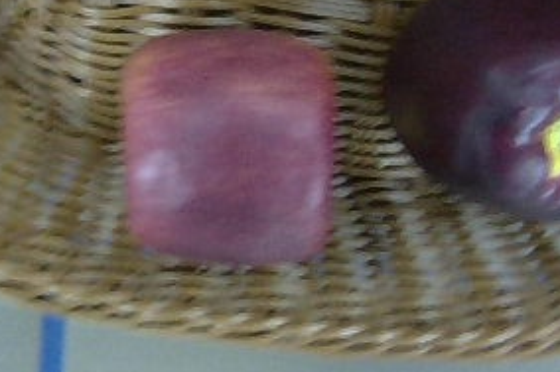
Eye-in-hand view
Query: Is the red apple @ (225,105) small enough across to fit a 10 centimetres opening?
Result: yes
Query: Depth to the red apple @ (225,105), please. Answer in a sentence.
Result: In this image, the depth of the red apple @ (225,105) is roughly 26.4 centimetres.
